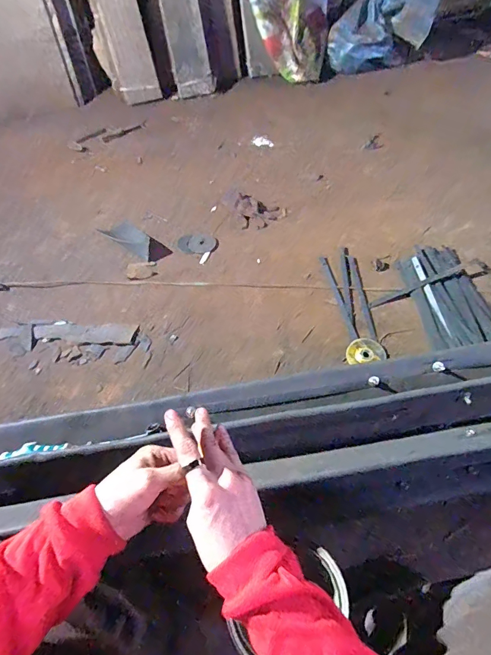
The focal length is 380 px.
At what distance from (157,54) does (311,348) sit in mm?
1533

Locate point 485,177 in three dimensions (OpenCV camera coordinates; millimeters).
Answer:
(858, -535, 1372)

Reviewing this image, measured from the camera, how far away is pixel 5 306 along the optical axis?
1.097 meters

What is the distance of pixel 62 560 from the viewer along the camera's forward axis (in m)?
0.328

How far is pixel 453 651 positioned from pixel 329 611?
0.445ft

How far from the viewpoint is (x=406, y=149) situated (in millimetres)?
1463

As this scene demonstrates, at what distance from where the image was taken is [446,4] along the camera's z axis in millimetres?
1987

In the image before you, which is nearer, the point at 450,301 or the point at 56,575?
the point at 56,575

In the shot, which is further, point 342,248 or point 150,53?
point 150,53

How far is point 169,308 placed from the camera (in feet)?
3.545

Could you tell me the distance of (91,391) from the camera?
0.941m

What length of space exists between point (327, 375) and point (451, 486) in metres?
0.256

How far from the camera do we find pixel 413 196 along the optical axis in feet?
4.322

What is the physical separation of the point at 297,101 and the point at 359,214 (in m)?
0.790

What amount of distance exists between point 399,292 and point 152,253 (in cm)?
73.2

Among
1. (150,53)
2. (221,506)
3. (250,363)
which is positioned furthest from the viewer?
(150,53)

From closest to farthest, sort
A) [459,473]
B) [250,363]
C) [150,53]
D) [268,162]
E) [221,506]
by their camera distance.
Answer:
[221,506] → [459,473] → [250,363] → [268,162] → [150,53]

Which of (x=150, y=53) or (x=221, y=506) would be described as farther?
(x=150, y=53)

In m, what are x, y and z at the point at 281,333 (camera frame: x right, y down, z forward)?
(0.096, 0.016, 1.015)

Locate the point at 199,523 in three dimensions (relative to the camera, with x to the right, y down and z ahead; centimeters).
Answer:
(-3.9, 16.8, 32.9)

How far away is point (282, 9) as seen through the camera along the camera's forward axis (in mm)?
1670

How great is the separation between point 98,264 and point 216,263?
361 millimetres

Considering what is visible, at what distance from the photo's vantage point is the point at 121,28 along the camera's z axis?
160.7 cm
